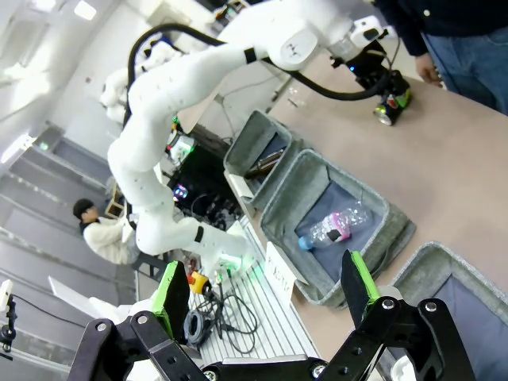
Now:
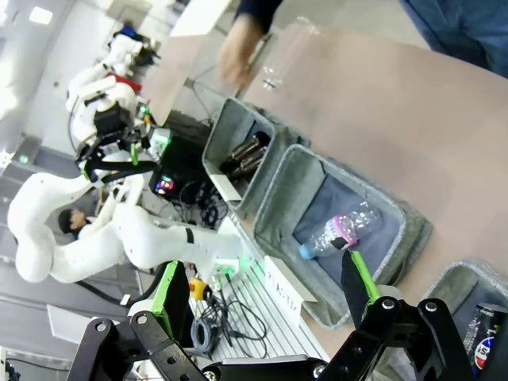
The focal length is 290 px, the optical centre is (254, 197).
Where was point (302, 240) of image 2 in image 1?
[302, 234]
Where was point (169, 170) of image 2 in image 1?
[186, 179]
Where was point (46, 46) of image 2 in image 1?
[85, 41]
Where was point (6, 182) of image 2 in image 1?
[24, 164]
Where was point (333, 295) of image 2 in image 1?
[323, 283]
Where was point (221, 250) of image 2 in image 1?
[227, 246]
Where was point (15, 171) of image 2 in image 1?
[34, 155]
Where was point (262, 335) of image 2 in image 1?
[252, 329]
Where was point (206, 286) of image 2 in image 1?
[207, 281]
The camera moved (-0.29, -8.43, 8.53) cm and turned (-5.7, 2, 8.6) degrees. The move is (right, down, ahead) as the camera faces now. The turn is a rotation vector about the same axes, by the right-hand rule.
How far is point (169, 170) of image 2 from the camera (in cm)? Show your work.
In image 1: (186, 179)
Lens distortion: small
With the camera's turn undone = (186, 179) rotated by (5.7, -2, -8.6) degrees = (170, 161)
Parallax in y = 161 - 170 = -9 px, too small to triangulate
Depth by eye ≈ 209.7 cm
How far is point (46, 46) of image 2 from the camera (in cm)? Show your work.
In image 1: (85, 41)
Lens distortion: too large to triangulate
Depth by eye ≈ 366.7 cm
